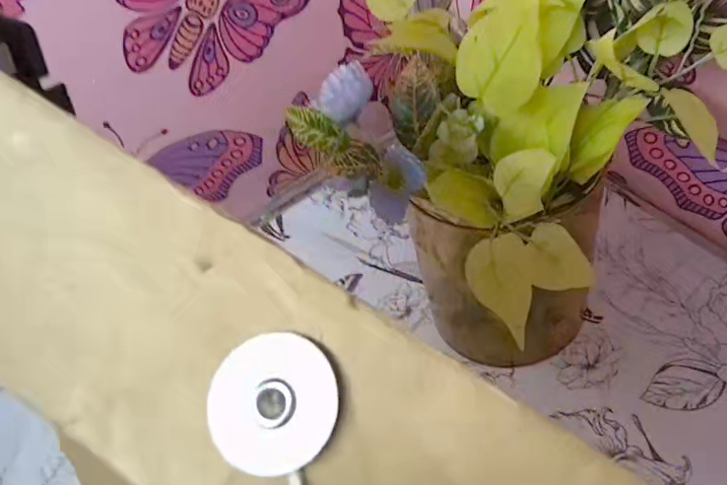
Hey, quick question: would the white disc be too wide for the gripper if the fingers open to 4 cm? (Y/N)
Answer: N
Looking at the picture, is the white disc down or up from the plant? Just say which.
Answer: Down
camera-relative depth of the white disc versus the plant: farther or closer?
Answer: Closer
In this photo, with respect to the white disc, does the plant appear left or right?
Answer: Right
